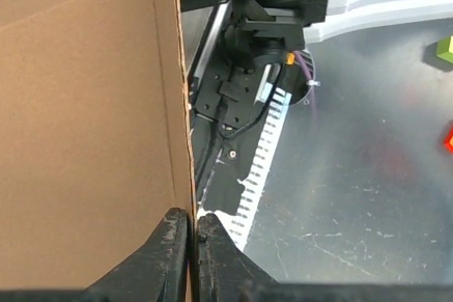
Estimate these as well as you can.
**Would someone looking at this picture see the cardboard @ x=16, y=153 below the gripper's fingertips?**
no

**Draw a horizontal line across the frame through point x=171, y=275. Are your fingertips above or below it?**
above

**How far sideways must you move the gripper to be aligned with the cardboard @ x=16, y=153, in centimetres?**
8.1 cm left

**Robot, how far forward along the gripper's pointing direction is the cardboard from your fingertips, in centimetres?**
5.3 cm

